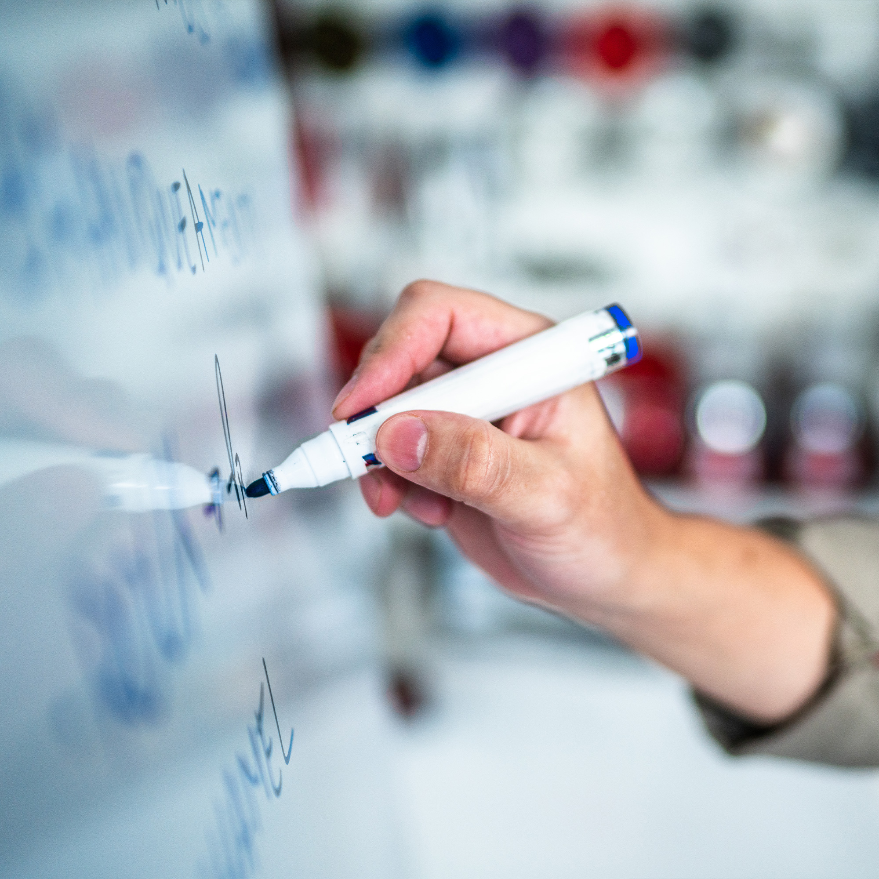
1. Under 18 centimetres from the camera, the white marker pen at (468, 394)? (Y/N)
N.
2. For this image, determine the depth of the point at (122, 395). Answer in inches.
10.7 inches from the camera.
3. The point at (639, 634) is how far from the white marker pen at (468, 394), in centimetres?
approx 12.5 centimetres
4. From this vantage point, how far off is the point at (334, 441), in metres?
It's 0.312 metres away.
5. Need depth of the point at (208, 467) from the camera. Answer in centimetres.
Looks like 29.5 centimetres.
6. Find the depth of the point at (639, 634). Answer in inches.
Its depth is about 15.8 inches.
